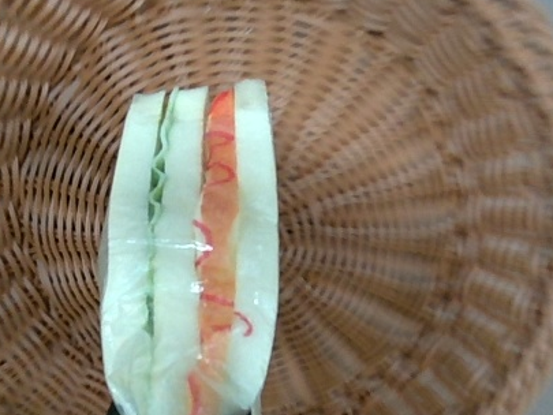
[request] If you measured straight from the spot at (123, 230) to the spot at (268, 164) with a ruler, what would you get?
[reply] Around 44 mm, point to point.
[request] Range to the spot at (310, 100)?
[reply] 250 mm or so.
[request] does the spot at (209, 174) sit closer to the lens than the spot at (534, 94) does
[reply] yep
